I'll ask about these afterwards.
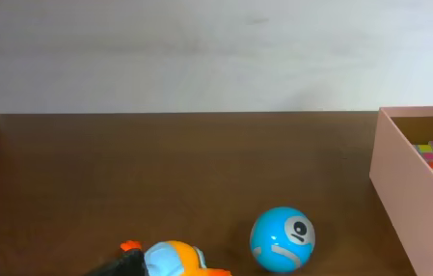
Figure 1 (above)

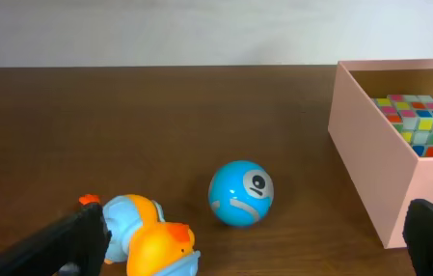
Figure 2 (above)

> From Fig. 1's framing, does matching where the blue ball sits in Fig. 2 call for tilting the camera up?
no
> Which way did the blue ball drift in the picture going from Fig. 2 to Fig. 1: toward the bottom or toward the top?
toward the bottom
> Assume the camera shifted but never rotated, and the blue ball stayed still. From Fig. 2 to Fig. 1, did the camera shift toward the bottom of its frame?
no
